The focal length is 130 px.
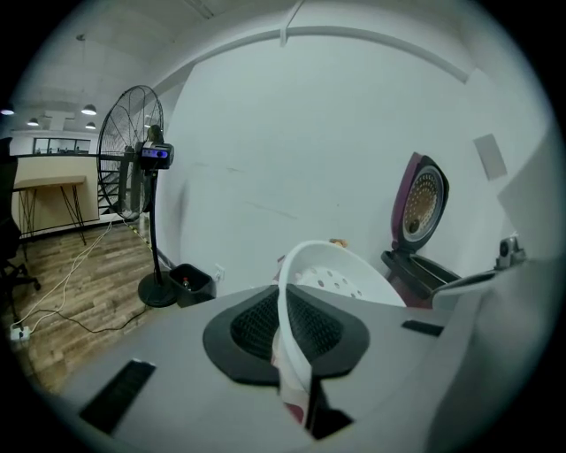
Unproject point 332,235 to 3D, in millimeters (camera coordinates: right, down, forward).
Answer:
(233, 57, 578)

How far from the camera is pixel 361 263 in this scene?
0.654ft

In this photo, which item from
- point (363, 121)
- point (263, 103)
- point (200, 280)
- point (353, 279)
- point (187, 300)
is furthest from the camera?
point (200, 280)

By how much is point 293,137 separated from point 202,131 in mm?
694

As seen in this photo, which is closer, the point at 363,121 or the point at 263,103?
the point at 363,121

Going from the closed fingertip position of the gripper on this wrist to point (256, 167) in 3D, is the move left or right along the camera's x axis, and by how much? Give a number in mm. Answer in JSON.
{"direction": "left", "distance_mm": 135}

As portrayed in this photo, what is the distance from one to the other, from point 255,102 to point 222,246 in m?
0.900

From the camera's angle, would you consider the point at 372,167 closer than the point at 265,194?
Yes

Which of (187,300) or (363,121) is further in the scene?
(187,300)

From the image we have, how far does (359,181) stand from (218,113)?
3.121 feet

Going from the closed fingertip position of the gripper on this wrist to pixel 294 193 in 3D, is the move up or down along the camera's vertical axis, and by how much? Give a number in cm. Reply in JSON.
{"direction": "up", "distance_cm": 19.4}

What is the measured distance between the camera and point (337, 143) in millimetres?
514

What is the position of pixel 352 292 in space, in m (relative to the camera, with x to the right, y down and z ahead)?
(0.116, 0.113, 0.188)

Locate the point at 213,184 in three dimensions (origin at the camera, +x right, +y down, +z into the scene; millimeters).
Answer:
(-426, -244, 769)

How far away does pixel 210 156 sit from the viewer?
752mm

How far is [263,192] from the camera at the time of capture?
0.663m

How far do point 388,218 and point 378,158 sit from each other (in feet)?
0.866

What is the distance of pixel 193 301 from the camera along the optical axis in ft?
2.354

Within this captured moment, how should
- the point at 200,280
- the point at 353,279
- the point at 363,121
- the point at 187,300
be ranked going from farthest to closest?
the point at 200,280, the point at 187,300, the point at 363,121, the point at 353,279

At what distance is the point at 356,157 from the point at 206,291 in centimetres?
119.6

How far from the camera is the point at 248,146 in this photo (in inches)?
25.80

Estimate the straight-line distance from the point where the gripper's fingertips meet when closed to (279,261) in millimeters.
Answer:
587

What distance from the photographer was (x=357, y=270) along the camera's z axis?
0.200 meters

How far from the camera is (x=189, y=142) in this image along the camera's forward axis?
81.2 centimetres

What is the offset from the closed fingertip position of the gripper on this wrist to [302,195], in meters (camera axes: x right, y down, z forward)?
(0.087, -0.183, 0.491)

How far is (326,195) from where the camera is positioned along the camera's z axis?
1.853 feet

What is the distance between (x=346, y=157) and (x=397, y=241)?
398 mm
